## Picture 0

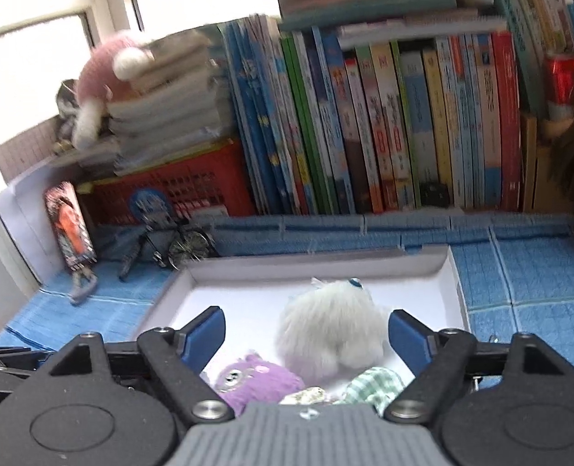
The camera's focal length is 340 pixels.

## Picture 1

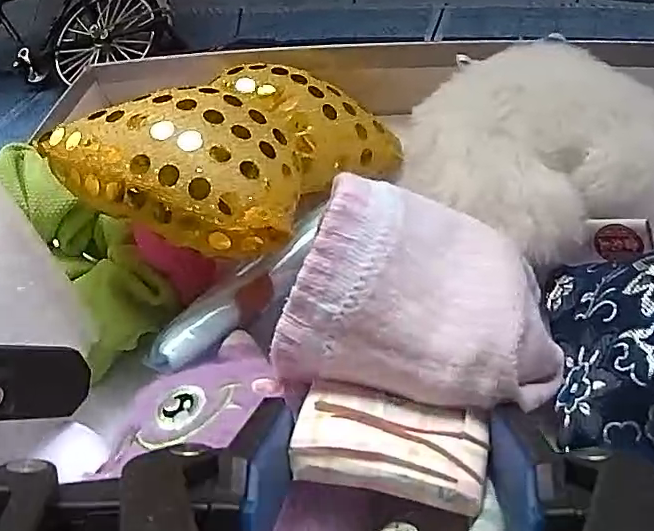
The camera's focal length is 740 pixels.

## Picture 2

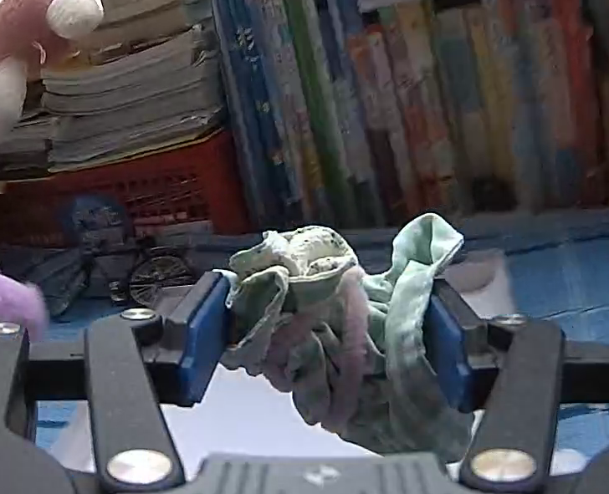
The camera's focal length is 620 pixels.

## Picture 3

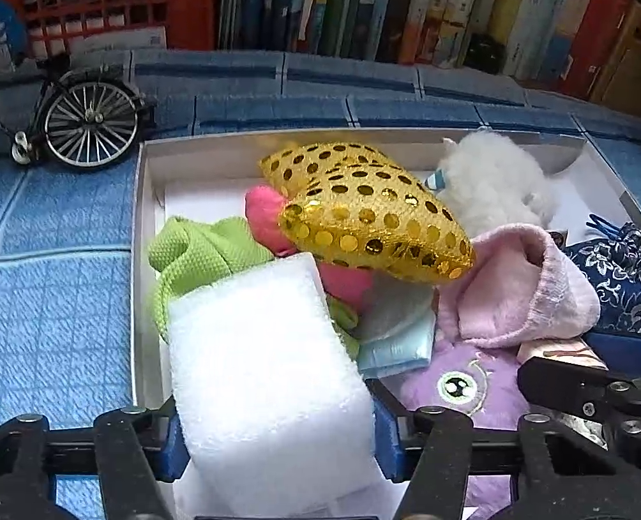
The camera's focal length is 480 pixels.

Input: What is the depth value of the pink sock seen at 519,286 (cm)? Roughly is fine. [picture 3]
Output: The pink sock seen at 519,286 sits about 18 cm away.
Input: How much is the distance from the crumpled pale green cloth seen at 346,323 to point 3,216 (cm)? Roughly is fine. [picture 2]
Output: I get 72 cm.
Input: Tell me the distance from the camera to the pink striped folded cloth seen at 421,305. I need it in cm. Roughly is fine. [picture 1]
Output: About 16 cm.
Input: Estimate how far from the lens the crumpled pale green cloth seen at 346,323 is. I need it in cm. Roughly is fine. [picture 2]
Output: Maybe 13 cm.
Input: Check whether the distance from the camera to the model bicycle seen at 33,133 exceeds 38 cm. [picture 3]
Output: nope
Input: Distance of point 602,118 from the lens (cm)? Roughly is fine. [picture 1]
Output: Roughly 21 cm.
